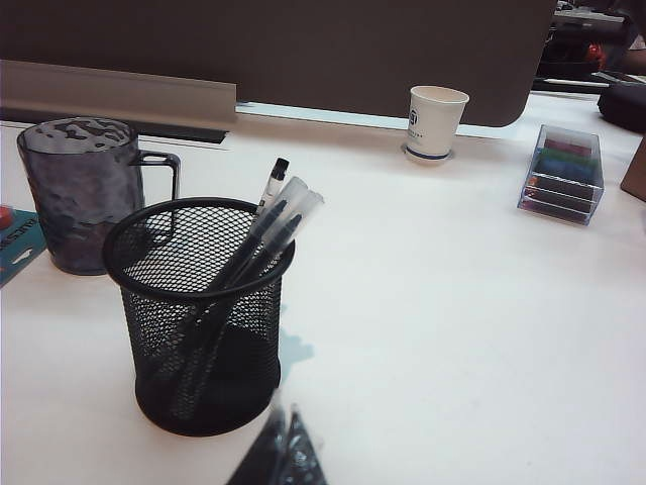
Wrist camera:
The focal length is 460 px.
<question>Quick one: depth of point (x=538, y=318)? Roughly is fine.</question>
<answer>35 cm</answer>
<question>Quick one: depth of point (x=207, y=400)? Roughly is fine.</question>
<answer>24 cm</answer>
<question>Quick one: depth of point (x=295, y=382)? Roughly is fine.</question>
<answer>28 cm</answer>
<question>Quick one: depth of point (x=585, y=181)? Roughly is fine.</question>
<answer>49 cm</answer>
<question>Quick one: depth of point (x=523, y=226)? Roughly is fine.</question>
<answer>48 cm</answer>
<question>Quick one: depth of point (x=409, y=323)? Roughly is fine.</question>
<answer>34 cm</answer>
